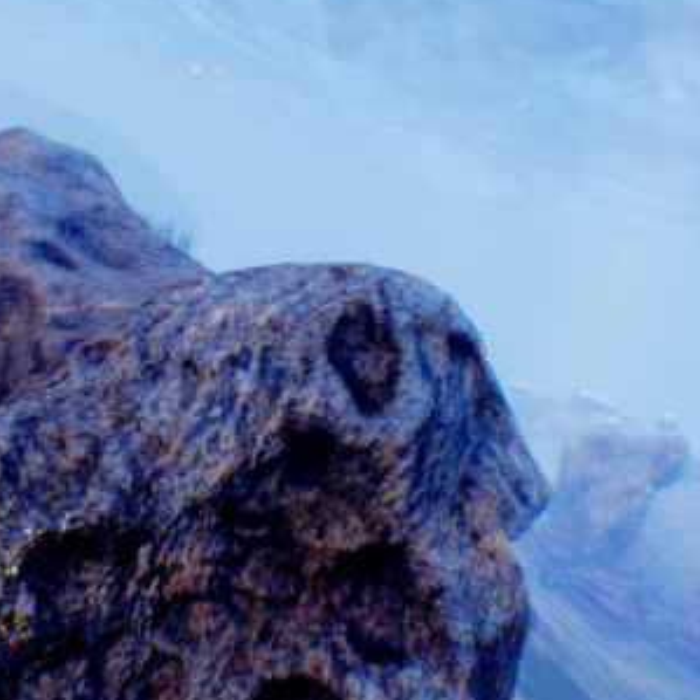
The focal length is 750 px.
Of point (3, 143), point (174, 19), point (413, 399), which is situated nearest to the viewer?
point (413, 399)

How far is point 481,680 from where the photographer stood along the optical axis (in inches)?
83.5

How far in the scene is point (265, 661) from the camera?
193 centimetres

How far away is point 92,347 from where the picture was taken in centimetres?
209

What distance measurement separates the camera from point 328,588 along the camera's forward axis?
2.09 metres

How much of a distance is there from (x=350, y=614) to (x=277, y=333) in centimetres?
77

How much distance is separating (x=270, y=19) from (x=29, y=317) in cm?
3184

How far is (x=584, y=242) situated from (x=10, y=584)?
66.9 meters

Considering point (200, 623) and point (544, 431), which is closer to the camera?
point (200, 623)

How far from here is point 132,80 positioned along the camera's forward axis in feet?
197

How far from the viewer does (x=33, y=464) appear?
176cm

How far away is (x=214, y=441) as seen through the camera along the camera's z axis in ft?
6.27

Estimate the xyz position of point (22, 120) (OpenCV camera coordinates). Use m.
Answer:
(-16.66, -11.72, 35.09)

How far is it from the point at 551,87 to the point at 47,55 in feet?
163

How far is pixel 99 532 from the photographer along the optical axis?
1744mm

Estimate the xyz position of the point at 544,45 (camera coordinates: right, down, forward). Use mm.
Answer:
(6012, -9884, 25396)

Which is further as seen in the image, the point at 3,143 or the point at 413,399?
the point at 3,143

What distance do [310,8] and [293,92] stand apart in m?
16.1

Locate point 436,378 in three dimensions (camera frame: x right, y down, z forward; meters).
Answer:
(0.24, 0.08, 2.35)

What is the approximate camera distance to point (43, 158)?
4.21 metres

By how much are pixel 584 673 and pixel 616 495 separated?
621 centimetres

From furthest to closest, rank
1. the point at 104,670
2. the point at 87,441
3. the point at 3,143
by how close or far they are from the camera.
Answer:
the point at 3,143
the point at 87,441
the point at 104,670

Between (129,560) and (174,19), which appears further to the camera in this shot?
(174,19)
